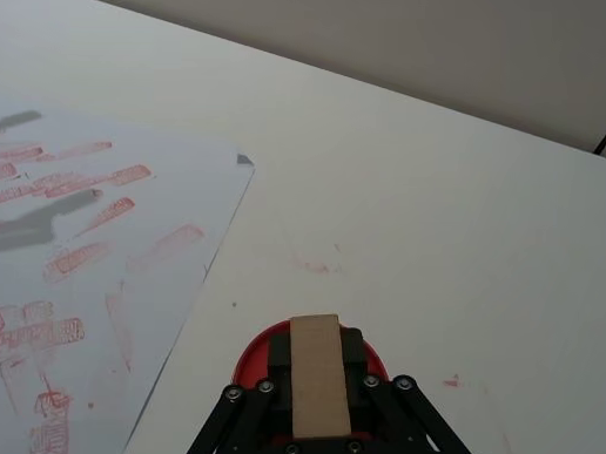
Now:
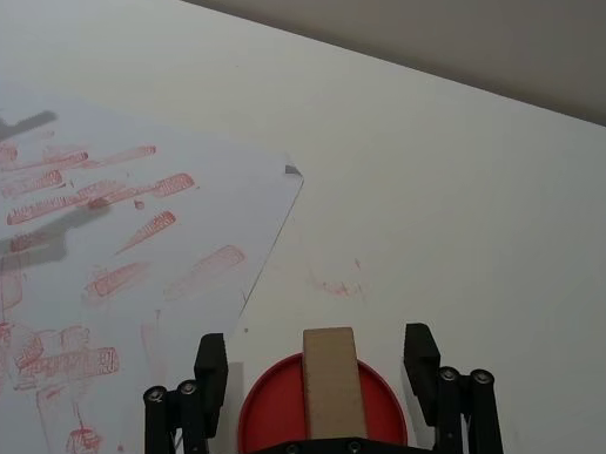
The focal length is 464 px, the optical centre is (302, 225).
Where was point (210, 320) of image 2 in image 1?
[173, 289]
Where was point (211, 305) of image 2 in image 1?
[174, 276]
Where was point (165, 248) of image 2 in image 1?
[125, 229]
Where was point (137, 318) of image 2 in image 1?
[101, 291]
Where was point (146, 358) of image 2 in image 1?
[111, 325]
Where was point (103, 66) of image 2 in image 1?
[54, 72]
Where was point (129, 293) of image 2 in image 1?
[92, 269]
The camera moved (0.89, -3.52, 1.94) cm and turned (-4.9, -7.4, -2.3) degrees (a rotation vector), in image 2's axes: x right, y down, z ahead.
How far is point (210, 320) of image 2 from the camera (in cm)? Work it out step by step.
Same point in image 1: (173, 289)
Lens distortion: small
Corrected for the turn = (173, 289) rotated by (4.9, 7.4, 2.3) degrees = (235, 244)
Shift in y = 244 - 320 = -76 px
Pixels from centre = 244 - 225 = 19 px
Depth = (focal length * move down - pixels from centre * move ahead) / shift = (464 * (-3.52) - 19 * 1.94) / (-76) = (-1633.28 - 36.86) / (-76) = -1670.14 / (-76) = 22.0 cm
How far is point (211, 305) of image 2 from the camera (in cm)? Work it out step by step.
Same point in image 1: (174, 276)
Lens distortion: small
Corrected for the turn = (174, 276) rotated by (4.9, 7.4, 2.3) degrees = (236, 231)
Shift in y = 231 - 305 = -74 px
Pixels from centre = 231 - 225 = 6 px
Depth = (focal length * move down - pixels from centre * move ahead) / shift = (464 * (-3.52) - 6 * 1.94) / (-74) = (-1633.28 - 11.64) / (-74) = -1644.92 / (-74) = 22.2 cm
